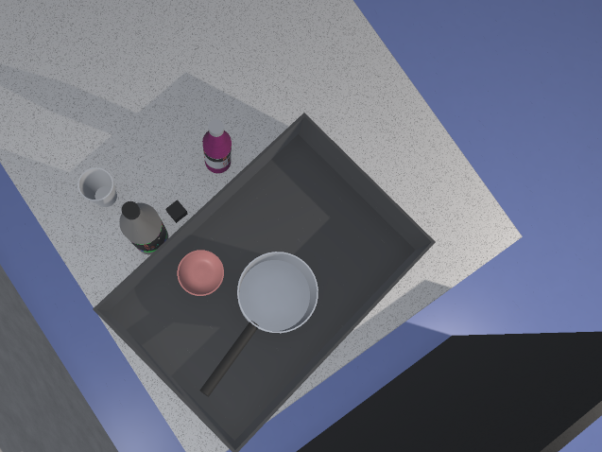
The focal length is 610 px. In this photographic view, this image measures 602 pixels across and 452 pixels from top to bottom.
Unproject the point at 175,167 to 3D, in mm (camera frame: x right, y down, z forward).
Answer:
(-287, -133, 1398)

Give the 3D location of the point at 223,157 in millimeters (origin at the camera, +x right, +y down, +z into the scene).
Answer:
(-164, -145, 1295)

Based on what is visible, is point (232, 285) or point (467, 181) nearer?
point (232, 285)

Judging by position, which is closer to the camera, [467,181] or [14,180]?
[14,180]

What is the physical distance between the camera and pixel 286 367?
134.2cm

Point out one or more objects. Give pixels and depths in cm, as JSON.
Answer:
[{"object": "pot", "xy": [269, 303], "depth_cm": 135.9}, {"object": "block", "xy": [177, 211], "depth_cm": 134.7}, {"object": "bottle", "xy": [143, 227], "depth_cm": 114.1}, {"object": "cup", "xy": [97, 186], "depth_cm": 135.4}]

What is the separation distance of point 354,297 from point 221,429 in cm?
40.7

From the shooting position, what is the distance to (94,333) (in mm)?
2217

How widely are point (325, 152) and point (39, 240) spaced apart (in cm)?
135.1

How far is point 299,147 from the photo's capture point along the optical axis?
1.438 metres

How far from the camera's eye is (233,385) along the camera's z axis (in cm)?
132.1

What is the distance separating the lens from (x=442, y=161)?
147.8cm

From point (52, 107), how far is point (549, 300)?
1968mm

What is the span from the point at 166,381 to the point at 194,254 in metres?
0.286

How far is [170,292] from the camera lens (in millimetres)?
1342

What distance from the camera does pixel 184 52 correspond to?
1.452 metres

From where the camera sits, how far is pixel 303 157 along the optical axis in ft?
4.709
